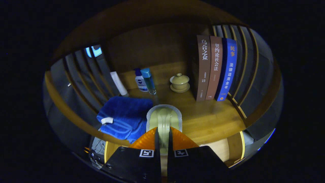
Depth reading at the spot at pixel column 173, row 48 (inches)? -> 11.7 inches
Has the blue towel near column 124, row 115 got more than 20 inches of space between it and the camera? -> no
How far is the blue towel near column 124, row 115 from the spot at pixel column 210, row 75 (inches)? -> 11.6 inches
